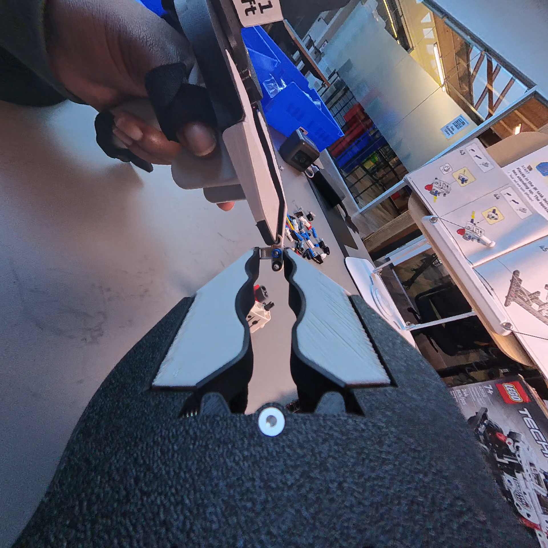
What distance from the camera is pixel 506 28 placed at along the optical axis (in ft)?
9.386

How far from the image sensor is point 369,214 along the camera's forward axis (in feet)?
14.478

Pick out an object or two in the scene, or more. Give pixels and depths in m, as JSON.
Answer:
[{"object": "holder", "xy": [467, 274], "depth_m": 0.358}, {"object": "blue pin", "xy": [276, 252], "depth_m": 0.140}]

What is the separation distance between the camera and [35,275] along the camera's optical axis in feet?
0.428

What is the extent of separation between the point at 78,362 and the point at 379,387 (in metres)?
0.150

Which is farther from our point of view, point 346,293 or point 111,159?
point 111,159

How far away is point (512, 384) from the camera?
366 millimetres

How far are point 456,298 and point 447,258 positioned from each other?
6.969ft

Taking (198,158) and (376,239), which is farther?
(376,239)

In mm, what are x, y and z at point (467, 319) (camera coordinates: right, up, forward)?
(1600, -380, 1905)

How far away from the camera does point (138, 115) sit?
15.3 cm

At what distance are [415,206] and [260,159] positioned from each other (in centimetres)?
40.2

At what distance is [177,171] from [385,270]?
3.658m

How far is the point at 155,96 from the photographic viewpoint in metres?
0.122

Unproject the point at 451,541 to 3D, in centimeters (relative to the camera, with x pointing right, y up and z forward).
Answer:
(2.9, -4.3, 3.7)

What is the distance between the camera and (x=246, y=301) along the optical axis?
10.2 cm

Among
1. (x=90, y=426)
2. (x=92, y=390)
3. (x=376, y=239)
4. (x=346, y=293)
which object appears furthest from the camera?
(x=376, y=239)

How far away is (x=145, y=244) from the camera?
0.187m
